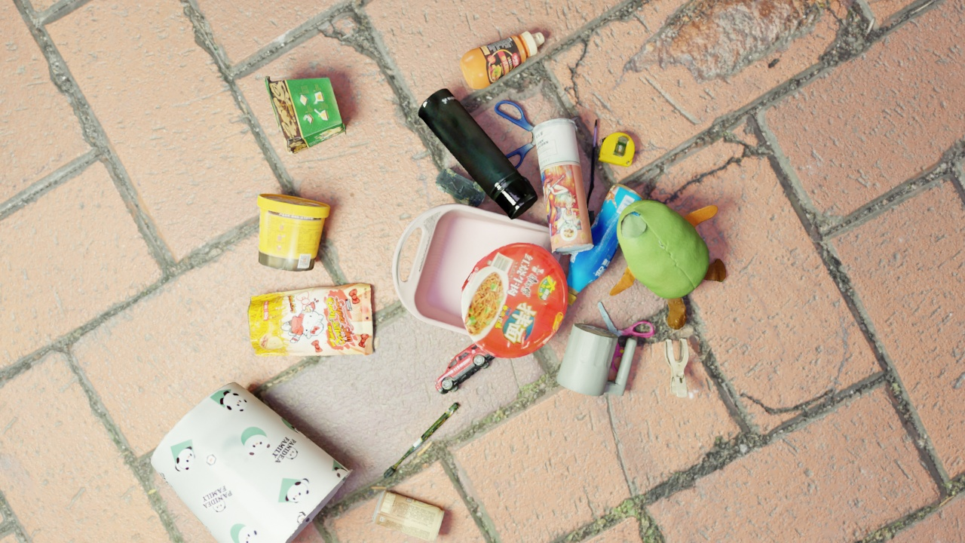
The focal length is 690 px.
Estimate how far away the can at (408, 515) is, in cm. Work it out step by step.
Edge pixels: (375, 506), (440, 528)
True size across the view ≈ 12.0 cm
Size in the image = √((440 − 375)² + (528 − 506)²) = 69 px
Depth = focal length × true size / size in the image = 690 × 12.0 / 69 = 120.0 cm
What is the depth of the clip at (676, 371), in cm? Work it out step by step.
Edge pixels: (680, 338), (685, 397)
True size across the view ≈ 10.2 cm
Size in the image = √((685 − 680)² + (397 − 338)²) = 59 px
Depth = focal length × true size / size in the image = 690 × 10.2 / 59 = 119.3 cm
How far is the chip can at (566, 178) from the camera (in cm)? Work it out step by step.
Edge pixels: (552, 119), (574, 253)
True size across the view ≈ 22.4 cm
Size in the image = √((574 − 552)² + (253 − 119)²) = 136 px
Depth = focal length × true size / size in the image = 690 × 22.4 / 136 = 113.6 cm
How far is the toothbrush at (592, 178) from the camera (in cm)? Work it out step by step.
Edge pixels: (596, 119), (590, 224)
True size across the view ≈ 18.2 cm
Size in the image = √((596 − 590)² + (224 − 119)²) = 105 px
Depth = focal length × true size / size in the image = 690 × 18.2 / 105 = 119.6 cm
